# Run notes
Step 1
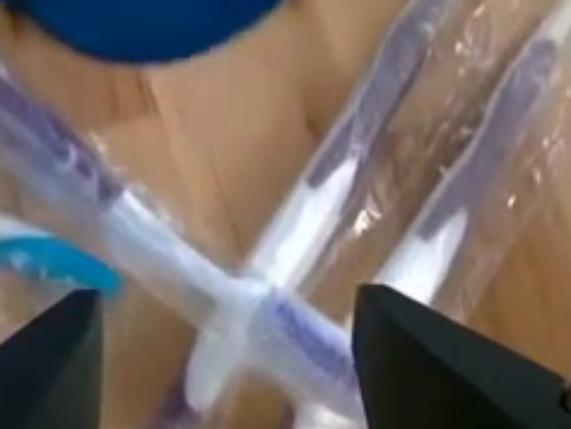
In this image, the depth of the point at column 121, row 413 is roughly 15.3 centimetres.
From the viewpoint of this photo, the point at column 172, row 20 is 17.6 centimetres away.
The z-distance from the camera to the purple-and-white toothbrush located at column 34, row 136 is 16.1 centimetres.
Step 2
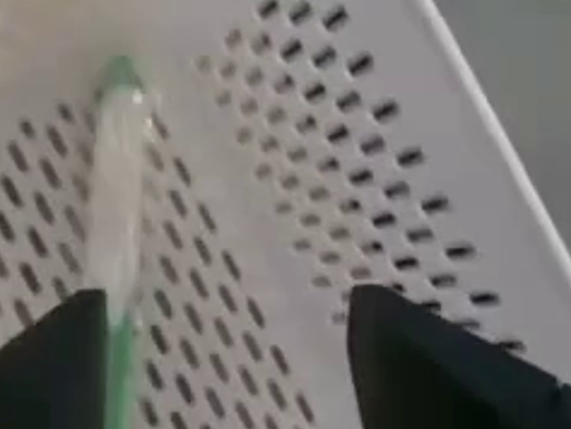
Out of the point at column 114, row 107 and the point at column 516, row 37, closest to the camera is the point at column 114, row 107.
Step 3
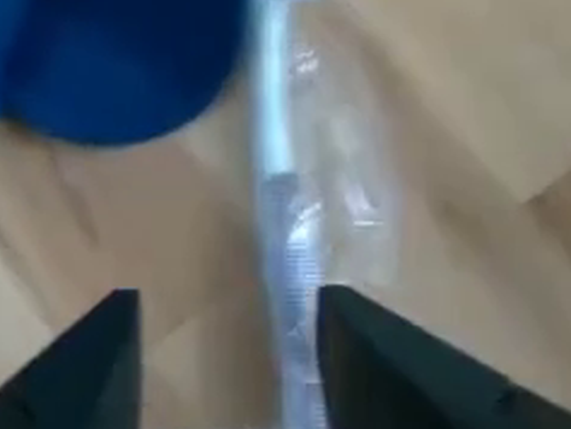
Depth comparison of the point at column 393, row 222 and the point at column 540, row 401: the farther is the point at column 393, row 222.
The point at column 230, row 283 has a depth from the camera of 15.3 centimetres.
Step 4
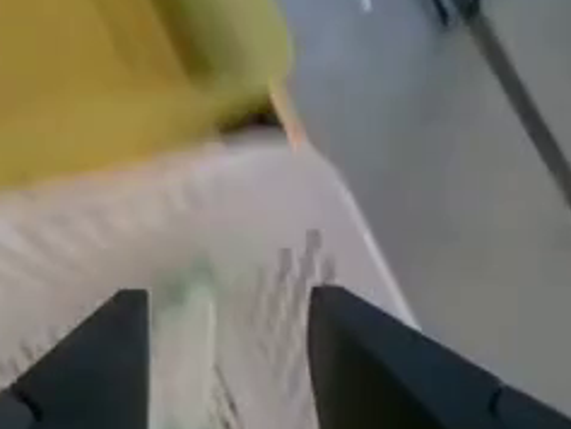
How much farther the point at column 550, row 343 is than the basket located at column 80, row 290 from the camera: 130.3 centimetres.
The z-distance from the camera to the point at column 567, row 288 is 165.5 centimetres.
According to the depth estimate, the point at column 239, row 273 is 29.2 centimetres from the camera.
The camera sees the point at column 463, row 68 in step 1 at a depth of 18.9 centimetres.
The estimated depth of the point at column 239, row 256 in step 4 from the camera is 28.6 centimetres.
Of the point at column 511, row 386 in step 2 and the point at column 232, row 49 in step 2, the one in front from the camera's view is the point at column 511, row 386 in step 2.
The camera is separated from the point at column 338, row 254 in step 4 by 25.7 centimetres.
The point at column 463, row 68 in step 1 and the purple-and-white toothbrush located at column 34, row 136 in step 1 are 10.0 centimetres apart.
